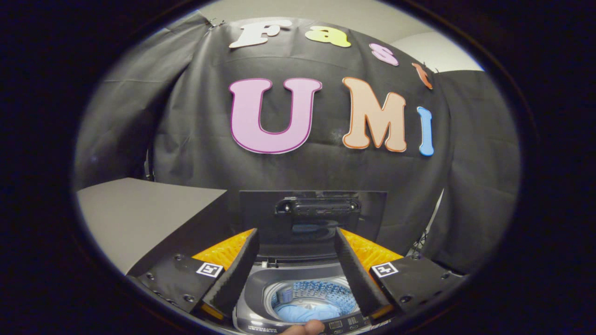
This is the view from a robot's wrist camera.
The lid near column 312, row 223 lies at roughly 31.5 cm from the camera.
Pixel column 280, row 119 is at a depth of 42.7 cm.
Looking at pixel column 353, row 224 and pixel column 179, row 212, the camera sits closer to pixel column 179, row 212.
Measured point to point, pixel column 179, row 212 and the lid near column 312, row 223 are 25.8 cm apart.
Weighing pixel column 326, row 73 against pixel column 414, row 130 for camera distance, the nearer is pixel column 326, row 73.
